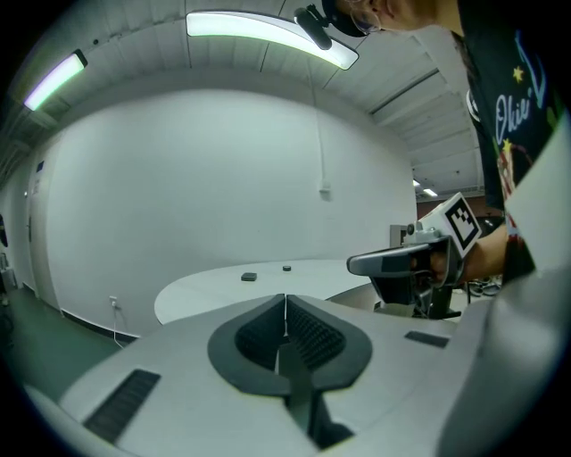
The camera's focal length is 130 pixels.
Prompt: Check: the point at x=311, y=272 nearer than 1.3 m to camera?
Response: Yes.

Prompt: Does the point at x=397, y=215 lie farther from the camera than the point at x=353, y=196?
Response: Yes.

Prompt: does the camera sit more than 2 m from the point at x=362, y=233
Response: No.

